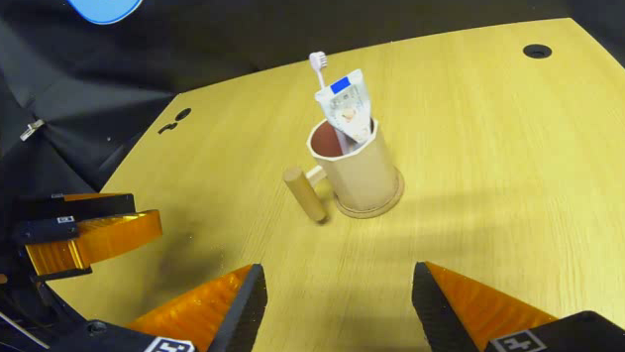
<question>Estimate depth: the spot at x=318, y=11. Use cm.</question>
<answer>61.1 cm</answer>
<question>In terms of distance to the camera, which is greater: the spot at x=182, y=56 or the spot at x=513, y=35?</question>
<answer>The spot at x=182, y=56</answer>
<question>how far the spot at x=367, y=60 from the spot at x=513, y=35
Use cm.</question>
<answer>32.9 cm</answer>
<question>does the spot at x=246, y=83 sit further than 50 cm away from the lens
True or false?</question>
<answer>True</answer>
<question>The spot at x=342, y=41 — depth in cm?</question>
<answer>67.6 cm</answer>
